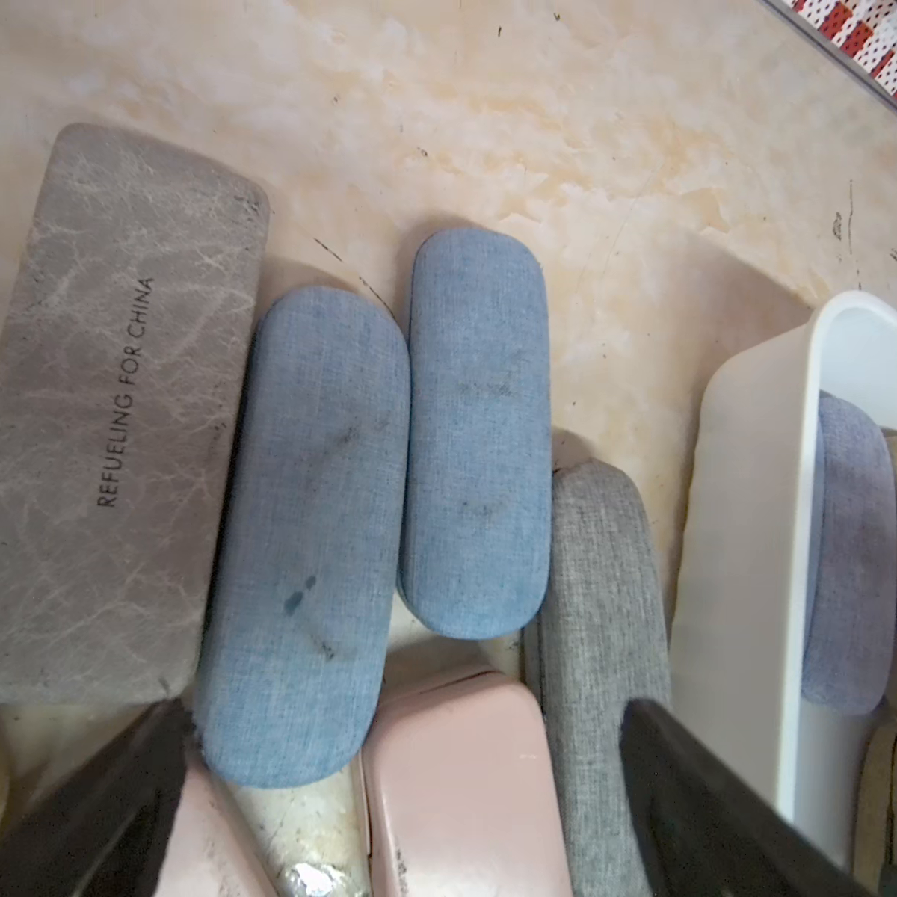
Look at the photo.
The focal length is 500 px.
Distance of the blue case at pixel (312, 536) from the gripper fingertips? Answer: About 2.9 inches
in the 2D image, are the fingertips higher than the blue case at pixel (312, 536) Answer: No
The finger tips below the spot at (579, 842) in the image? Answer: No
